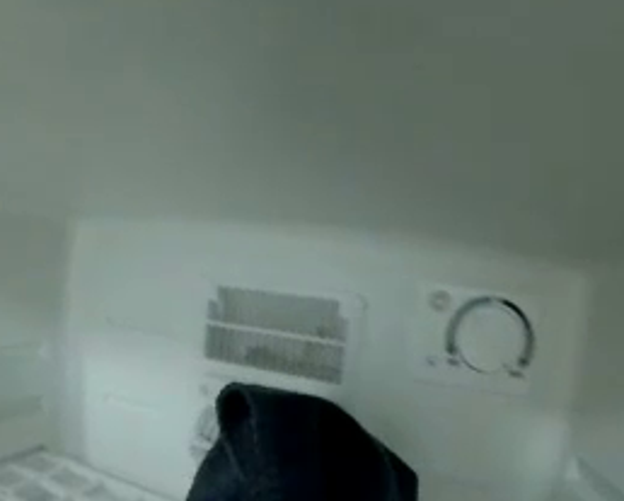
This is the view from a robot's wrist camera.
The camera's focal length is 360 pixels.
the surface at 199,318 z-depth:
0.221 m.
the surface at 81,308 z-depth:
0.246 m.
the surface at 32,419 z-depth:
0.210 m.
